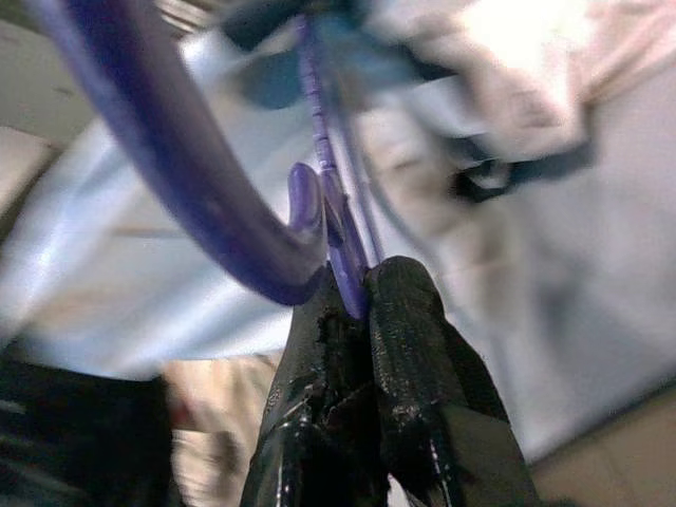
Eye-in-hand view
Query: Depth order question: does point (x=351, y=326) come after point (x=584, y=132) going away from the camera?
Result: no
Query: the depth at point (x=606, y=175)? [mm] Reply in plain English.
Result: The z-distance from the camera to point (x=606, y=175) is 225 mm.
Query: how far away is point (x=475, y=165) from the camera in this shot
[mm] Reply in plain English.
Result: From the lens, point (x=475, y=165) is about 229 mm away.
